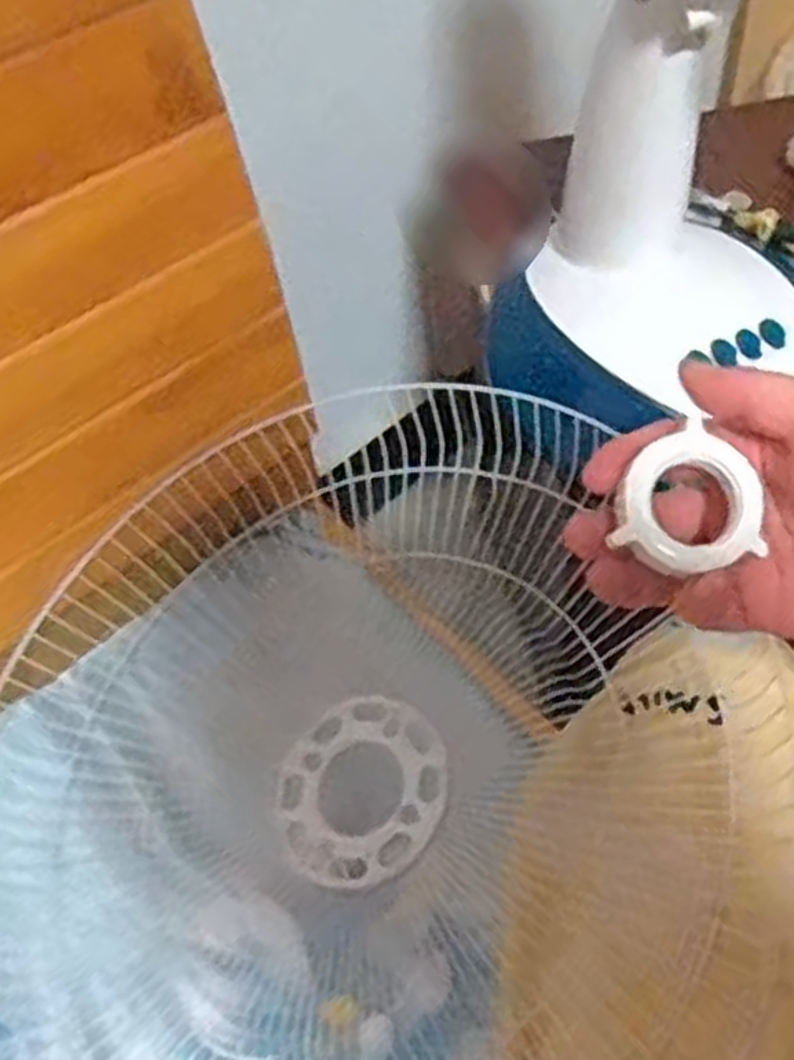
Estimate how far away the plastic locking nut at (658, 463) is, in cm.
35.0
